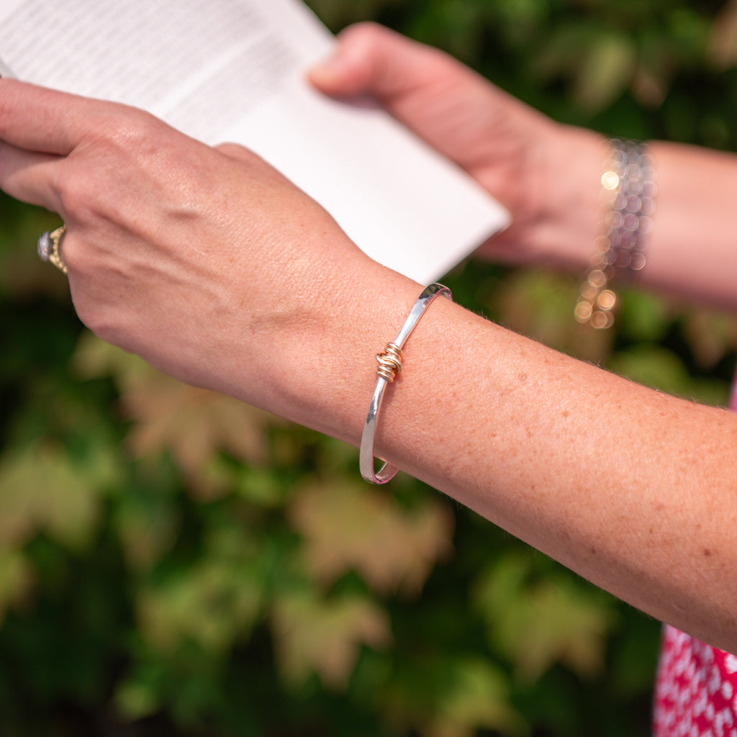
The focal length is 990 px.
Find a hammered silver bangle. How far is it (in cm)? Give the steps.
Location: (387, 378)
Edge pixels: (363, 477), (425, 286)
Apparent span = √((425 − 363)² + (477 − 286)²) = 201 px
Physical span ≈ 6.2 cm
Depth = focal length × physical span ÷ apparent span = 990 × 6.2 ÷ 201 = 30.5 cm
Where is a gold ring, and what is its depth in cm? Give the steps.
Location: (52, 247)
Edge pixels: (51, 232), (60, 270)
Apparent span = √((60 − 51)² + (270 − 232)²) = 39 px
Physical span ≈ 1.4 cm
Depth = focal length × physical span ÷ apparent span = 990 × 1.4 ÷ 39 = 35.5 cm
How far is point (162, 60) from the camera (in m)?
0.366
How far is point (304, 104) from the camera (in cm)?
39.9
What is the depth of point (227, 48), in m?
0.383
